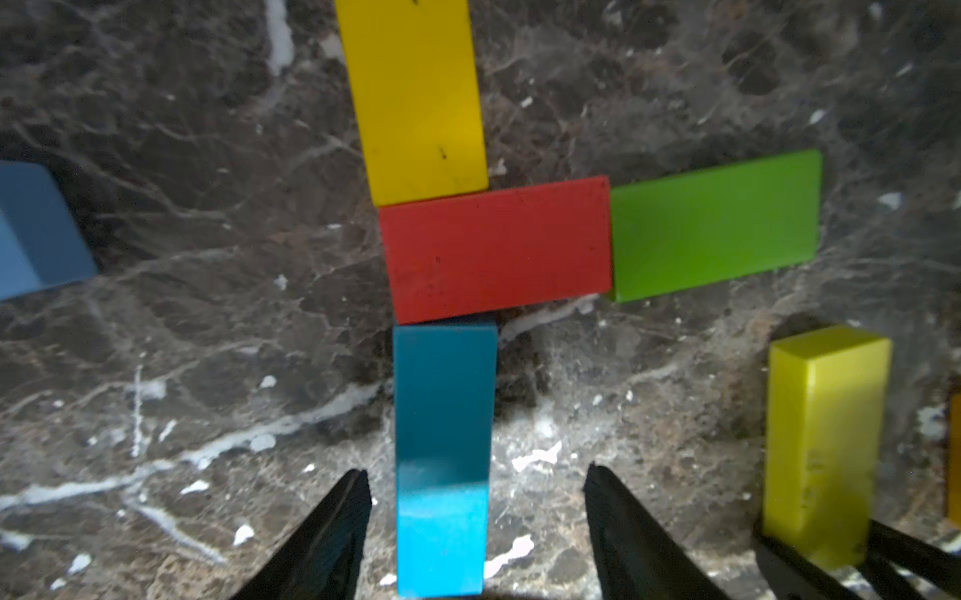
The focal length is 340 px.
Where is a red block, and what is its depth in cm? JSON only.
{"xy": [488, 251], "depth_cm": 8.7}
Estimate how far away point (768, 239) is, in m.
0.09
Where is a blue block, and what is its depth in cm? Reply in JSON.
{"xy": [445, 355], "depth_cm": 8.9}
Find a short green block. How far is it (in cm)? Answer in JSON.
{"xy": [708, 226], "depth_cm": 9.1}
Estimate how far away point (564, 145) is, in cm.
9.8
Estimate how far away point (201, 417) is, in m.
0.11
